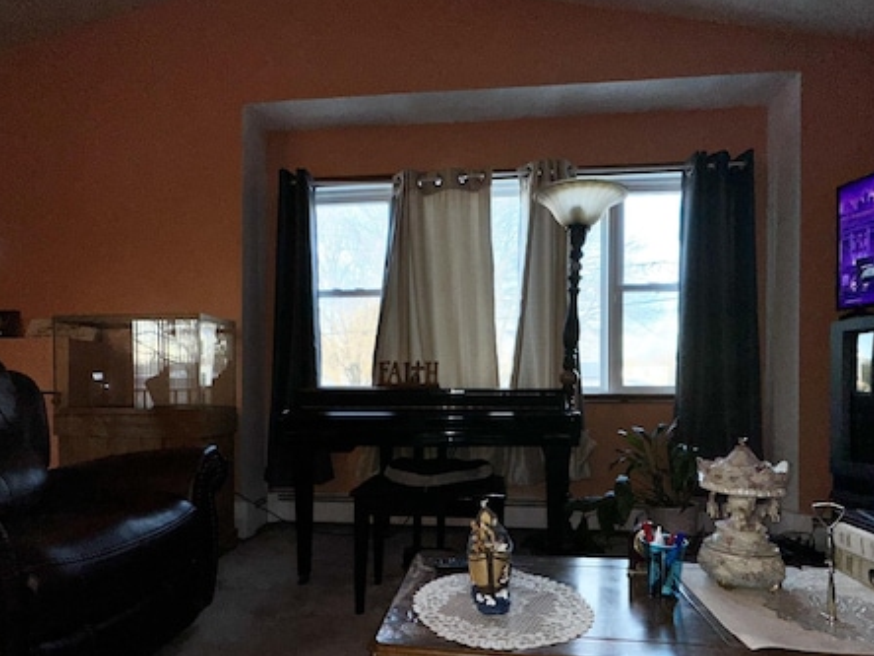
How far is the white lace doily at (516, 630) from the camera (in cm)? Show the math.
Opposite edges: (415, 621), (592, 607)
True span ~ 31.7 cm
Apparent span = sqrt((592 - 415)**2 + (621 - 607)**2) = 178 px
Focal length ~ 550 px
Distance = focal length * true span / apparent span = 550 * 31.7 / 178 = 97.9 cm
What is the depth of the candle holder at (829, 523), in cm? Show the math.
Opposite edges: (822, 500), (838, 621)
True span ~ 23.0 cm
Apparent span = sqrt((838 - 822)**2 + (621 - 500)**2) = 122 px
Distance = focal length * true span / apparent span = 550 * 23.0 / 122 = 103.7 cm
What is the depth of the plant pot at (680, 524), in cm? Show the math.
Opposite edges: (645, 508), (697, 552)
True span ~ 30.5 cm
Apparent span = sqrt((697 - 645)**2 + (552 - 508)**2) = 68 px
Distance = focal length * true span / apparent span = 550 * 30.5 / 68 = 246.7 cm
